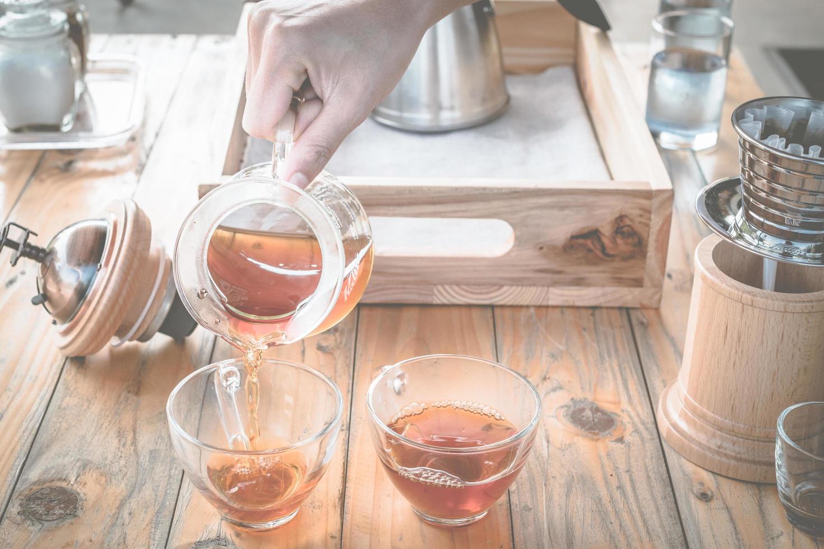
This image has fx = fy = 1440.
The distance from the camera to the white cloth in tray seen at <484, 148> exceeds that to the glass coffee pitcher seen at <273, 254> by 13.0 inches.
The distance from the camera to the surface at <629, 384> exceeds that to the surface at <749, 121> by 4.8 inches.
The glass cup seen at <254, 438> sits 33.4 inches from the camera.
